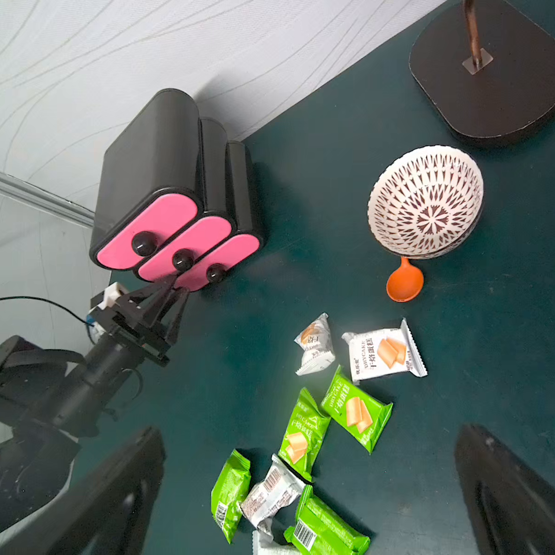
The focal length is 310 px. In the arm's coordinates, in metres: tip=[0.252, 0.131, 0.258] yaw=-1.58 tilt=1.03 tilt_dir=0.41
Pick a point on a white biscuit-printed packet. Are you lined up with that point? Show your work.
White biscuit-printed packet: pixel (384, 353)
Where the gripper would land, going straight down: (456, 436)
Gap right in the image ≈ -0.055 m
Gap up in the image ≈ 0.073 m
Image right, in the arm's axes = (cos(yaw), sin(yaw)) = (cos(-1.58), sin(-1.58)) = (-0.009, -1.000)
Image up, in the arm's axes = (-sin(yaw), cos(yaw)) = (1.000, -0.009)
Move = gap right × image right + gap up × image up = -0.055 × (-0.009, -1.000) + 0.073 × (1.000, -0.009) = (0.073, 0.054) m
Target = tip + move = (0.252, 0.131) + (0.073, 0.054) = (0.325, 0.185) m
Distance to move = √(0.073² + 0.054²) = 0.091 m
Lined up (within 0.02 m)? 0.091 ≥ 0.02, so no
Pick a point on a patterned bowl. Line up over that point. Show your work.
Patterned bowl: pixel (424, 205)
Where the gripper would land, going straight down: (456, 436)
Gap right in the image ≈ 0.012 m (measured parallel to the ground, though from here the point appears left of the landing spot)
Gap up in the image ≈ 0.222 m
Image right, in the arm's axes = (cos(yaw), sin(yaw)) = (cos(-1.58), sin(-1.58)) = (-0.009, -1.000)
Image up, in the arm's axes = (-sin(yaw), cos(yaw)) = (1.000, -0.009)
Move = gap right × image right + gap up × image up = 0.012 × (-0.009, -1.000) + 0.222 × (1.000, -0.009) = (0.222, -0.014) m
Target = tip + move = (0.252, 0.131) + (0.222, -0.014) = (0.474, 0.117) m
Distance to move = √(0.222² + (-0.014)²) = 0.222 m
Lined up before moving (within 0.02 m)? 0.222 ≥ 0.02, so no
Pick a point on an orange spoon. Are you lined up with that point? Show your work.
Orange spoon: pixel (406, 280)
Where the gripper would land, going straight down: (456, 436)
Gap right in the image ≈ -0.023 m
Gap up in the image ≈ 0.148 m
Image right, in the arm's axes = (cos(yaw), sin(yaw)) = (cos(-1.58), sin(-1.58)) = (-0.009, -1.000)
Image up, in the arm's axes = (-sin(yaw), cos(yaw)) = (1.000, -0.009)
Move = gap right × image right + gap up × image up = -0.023 × (-0.009, -1.000) + 0.148 × (1.000, -0.009) = (0.148, 0.022) m
Target = tip + move = (0.252, 0.131) + (0.148, 0.022) = (0.400, 0.153) m
Distance to move = √(0.148² + 0.022²) = 0.150 m
Lined up (within 0.02 m)? 0.150 ≥ 0.02, so no
